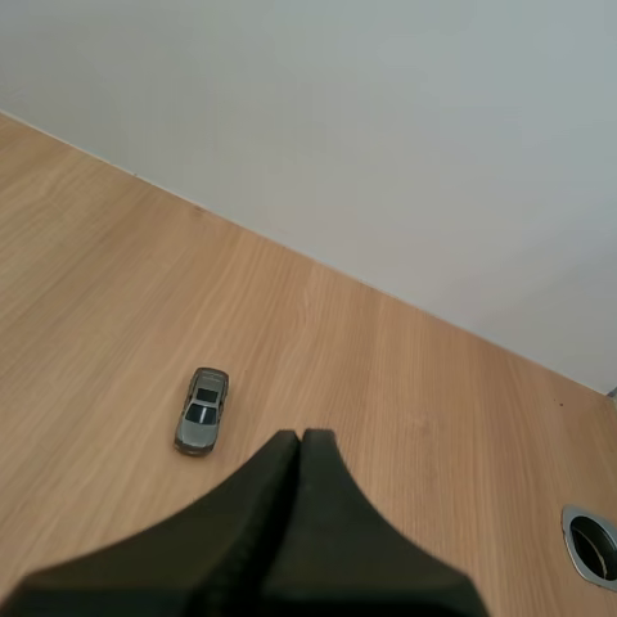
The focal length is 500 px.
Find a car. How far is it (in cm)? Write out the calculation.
Pixel: (196, 436)
Edges: (192, 454), (211, 369)
Span in pixels = sqrt((211 - 192)**2 + (454 - 369)**2) = 87 px
Real span ~ 6.1 cm
Distance from the camera = focal length * real span / span in pixels = 500 * 6.1 / 87 = 35.1 cm
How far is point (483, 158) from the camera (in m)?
0.46
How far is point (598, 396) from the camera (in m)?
0.62
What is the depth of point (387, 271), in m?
0.55
